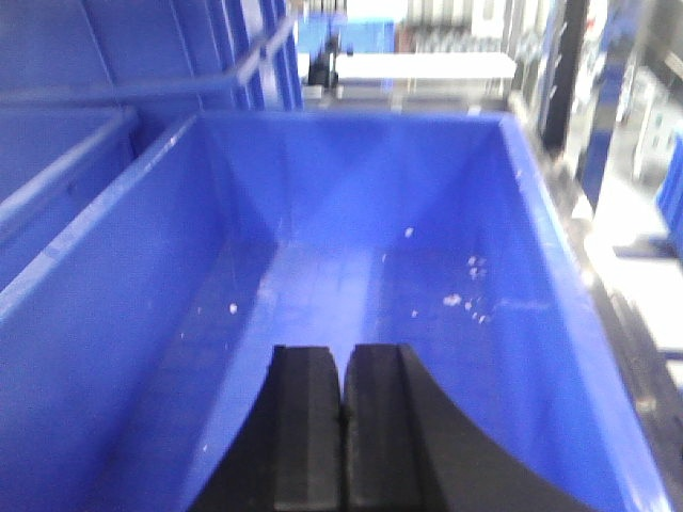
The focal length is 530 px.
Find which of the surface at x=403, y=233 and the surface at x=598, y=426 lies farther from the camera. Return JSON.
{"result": "surface at x=403, y=233"}
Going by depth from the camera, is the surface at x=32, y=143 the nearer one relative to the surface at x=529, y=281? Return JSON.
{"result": false}
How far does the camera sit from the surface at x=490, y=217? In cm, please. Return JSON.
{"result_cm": 54.5}
